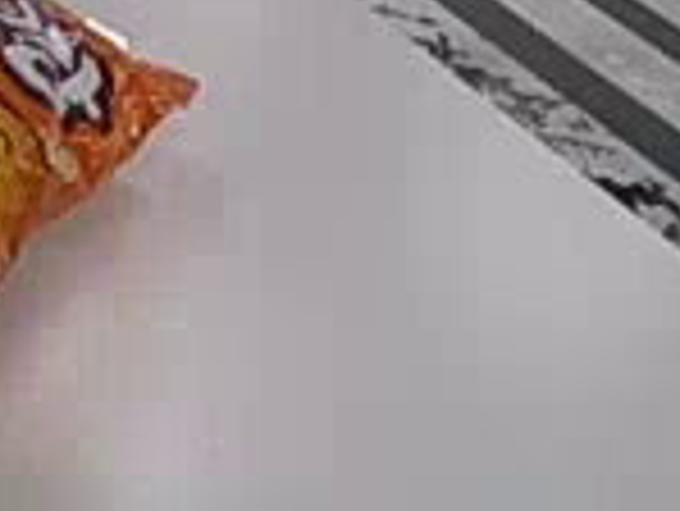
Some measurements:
Depth of pixel x=125, y=390 from the viewer, in centimetres?
28.1 centimeters.
I need to know which of pixel x=390, y=371 and pixel x=198, y=435 is farther from the camera.
Pixel x=390, y=371.
distance camera pixel x=504, y=476
I need it in centimetres.
32.5 centimeters.
how about pixel x=632, y=125, is it farther than 400 centimeters from the camera
True or false?
False.
What is the direct line distance between pixel x=349, y=467 and pixel x=125, y=390, in centimetres?
6.9 centimeters.
Need depth of pixel x=435, y=294 from the camera. I need it in centimetres.
38.8 centimeters.
Let me know the depth of pixel x=349, y=467. I need it in centimetres.
29.8 centimeters.
